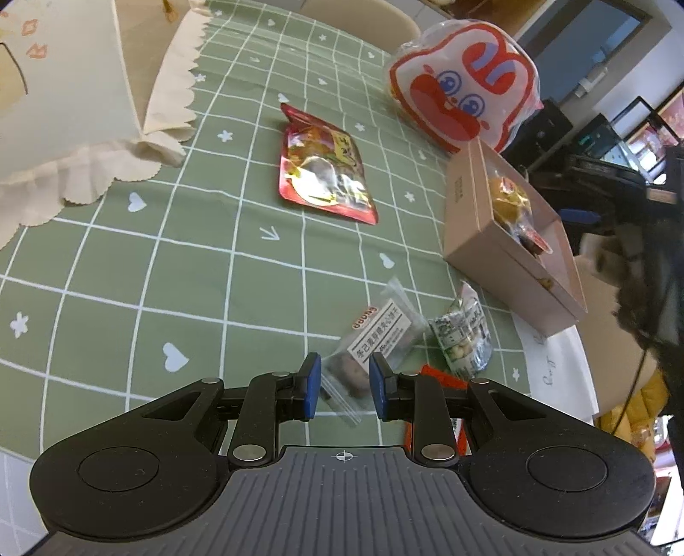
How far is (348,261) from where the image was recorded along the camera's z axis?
24.7 cm

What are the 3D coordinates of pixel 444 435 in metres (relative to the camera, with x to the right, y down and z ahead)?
(0.023, 0.035, 0.065)

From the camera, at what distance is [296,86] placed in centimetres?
35.0

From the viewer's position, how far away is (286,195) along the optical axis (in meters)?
0.239

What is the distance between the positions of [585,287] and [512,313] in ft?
1.687

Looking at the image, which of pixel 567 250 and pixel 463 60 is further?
pixel 567 250

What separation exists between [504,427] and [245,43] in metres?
0.521

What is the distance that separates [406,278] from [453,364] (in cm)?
8.4

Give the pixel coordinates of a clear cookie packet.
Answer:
(372,342)

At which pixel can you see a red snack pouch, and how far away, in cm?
(325, 169), 26.7 cm

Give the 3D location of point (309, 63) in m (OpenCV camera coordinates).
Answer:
(-0.051, -0.334, 0.404)

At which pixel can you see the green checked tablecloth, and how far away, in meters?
(171, 257), 0.177 meters

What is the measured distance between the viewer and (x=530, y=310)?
1.085 feet

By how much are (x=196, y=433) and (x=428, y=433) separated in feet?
0.181

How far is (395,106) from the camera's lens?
452mm

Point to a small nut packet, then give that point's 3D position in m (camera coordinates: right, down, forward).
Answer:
(464, 334), at (0.096, 0.041, 0.238)

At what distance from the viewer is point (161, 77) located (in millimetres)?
231

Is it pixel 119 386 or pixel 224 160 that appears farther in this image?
pixel 224 160

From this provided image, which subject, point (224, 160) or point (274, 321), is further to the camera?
point (224, 160)

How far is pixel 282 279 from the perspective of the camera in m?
0.211

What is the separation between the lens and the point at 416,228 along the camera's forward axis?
0.315 meters
